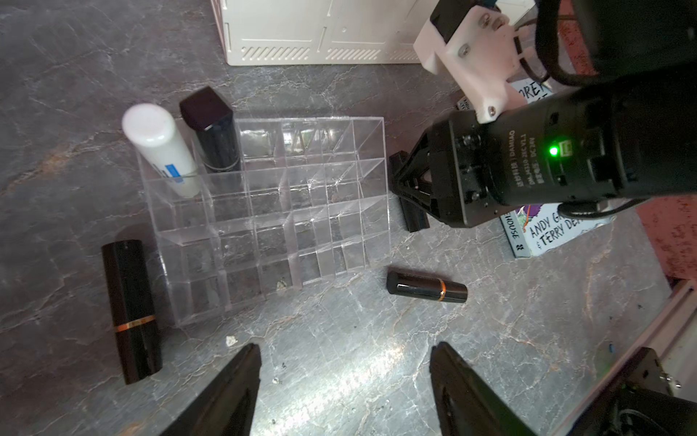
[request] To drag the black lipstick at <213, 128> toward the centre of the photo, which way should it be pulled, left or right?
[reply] right
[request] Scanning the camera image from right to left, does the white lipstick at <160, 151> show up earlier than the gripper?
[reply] no
